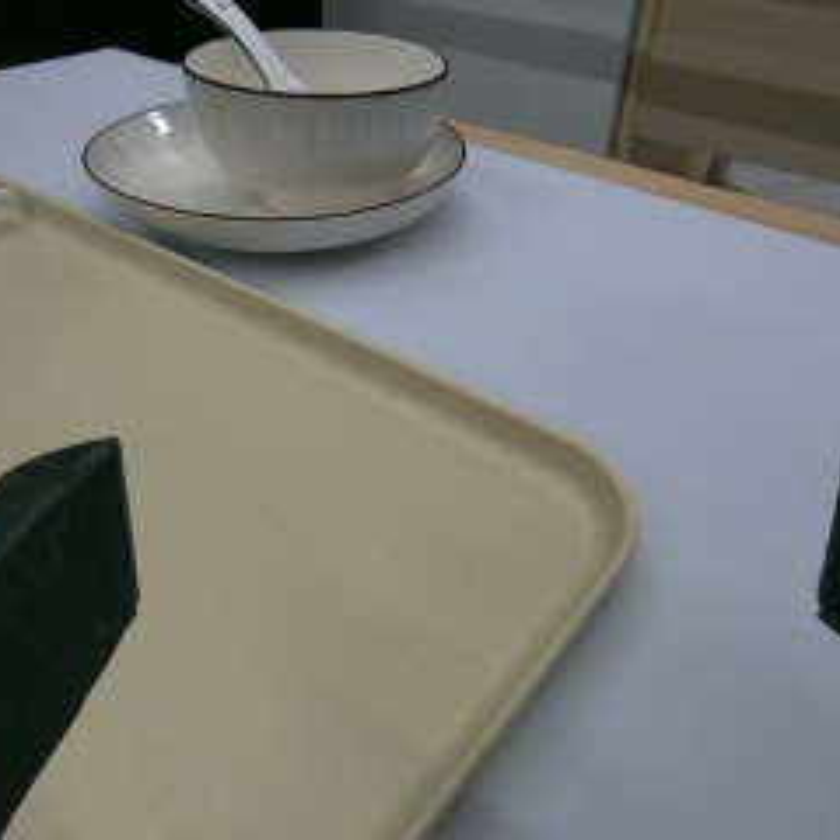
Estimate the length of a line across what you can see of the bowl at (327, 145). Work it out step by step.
True span: about 9.9 cm
Edges: (199, 130), (440, 108)
Apparent span = sqrt((440 - 199)^2 + (130 - 108)^2) = 242 px
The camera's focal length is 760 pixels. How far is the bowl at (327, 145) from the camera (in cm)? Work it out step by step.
Depth = focal length * true span / apparent span = 760 * 9.9 / 242 = 31.1 cm
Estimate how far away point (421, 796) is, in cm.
14.8
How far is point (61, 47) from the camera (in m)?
1.043
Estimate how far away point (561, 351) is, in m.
0.279
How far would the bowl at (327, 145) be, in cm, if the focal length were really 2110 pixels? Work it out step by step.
Depth = focal length * true span / apparent span = 2110 * 9.9 / 242 = 86.3 cm
